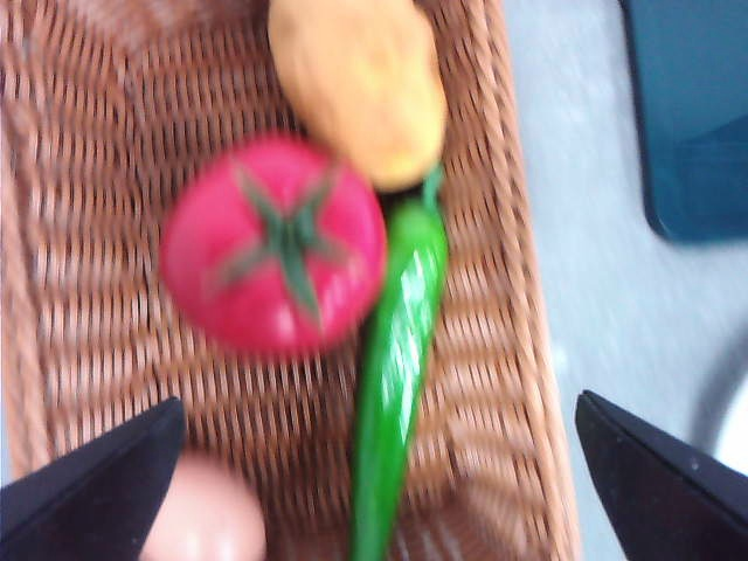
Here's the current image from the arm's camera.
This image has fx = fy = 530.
Among the pale egg at 205,514 and the glossy red tomato at 275,242, the end effector's fingertips are closer to the glossy red tomato.
Among the green pepper at 397,351 and the orange fruit at 357,83, the end effector's fingertips are closer to the green pepper.
